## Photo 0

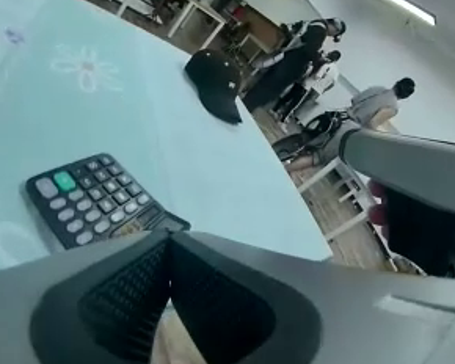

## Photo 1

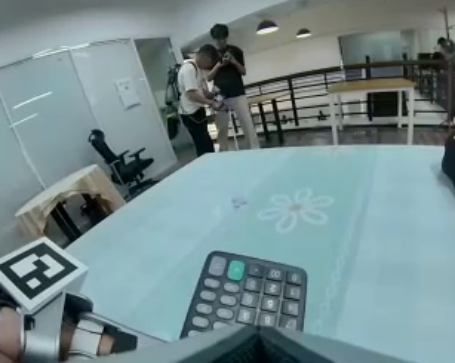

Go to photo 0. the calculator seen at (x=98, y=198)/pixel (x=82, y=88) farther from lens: pixel (x=82, y=88)
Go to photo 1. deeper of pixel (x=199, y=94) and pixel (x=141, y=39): pixel (x=141, y=39)
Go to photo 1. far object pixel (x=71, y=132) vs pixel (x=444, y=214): pixel (x=71, y=132)
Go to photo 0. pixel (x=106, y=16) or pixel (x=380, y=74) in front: pixel (x=106, y=16)
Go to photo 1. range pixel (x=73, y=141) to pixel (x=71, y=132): 12.4 centimetres
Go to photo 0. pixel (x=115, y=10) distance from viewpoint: 239.9 centimetres
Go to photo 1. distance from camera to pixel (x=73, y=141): 290.8 centimetres
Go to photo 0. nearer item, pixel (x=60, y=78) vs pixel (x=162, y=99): pixel (x=60, y=78)
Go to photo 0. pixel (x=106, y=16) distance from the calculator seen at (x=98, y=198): 64.1 centimetres
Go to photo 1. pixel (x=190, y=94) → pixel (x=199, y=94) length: 9.4 centimetres
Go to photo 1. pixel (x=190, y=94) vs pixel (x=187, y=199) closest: pixel (x=187, y=199)
